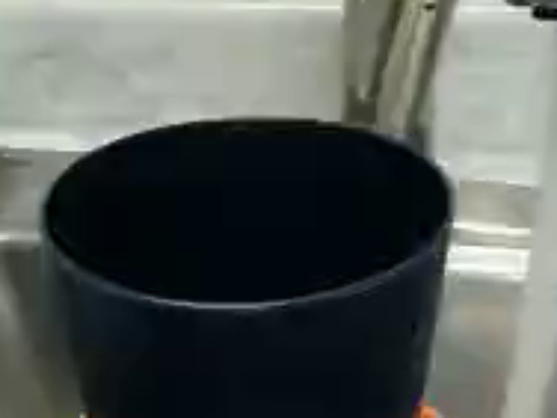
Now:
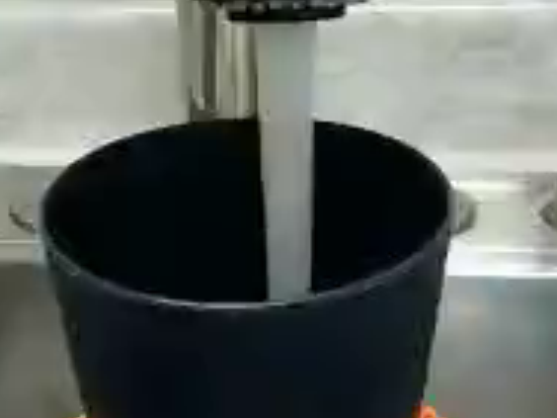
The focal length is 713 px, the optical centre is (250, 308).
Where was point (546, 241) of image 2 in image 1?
out of view
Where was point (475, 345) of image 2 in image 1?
out of view
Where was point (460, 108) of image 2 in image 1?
out of view
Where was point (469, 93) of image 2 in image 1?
out of view
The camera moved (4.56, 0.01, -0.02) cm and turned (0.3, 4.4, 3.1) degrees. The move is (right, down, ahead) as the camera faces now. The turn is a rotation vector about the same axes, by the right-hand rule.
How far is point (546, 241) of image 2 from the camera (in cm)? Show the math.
In image 1: out of view, so can't triangulate
Depth ≈ 37.4 cm
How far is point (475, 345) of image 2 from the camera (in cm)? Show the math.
In image 1: out of view, so can't triangulate
Depth ≈ 37.4 cm
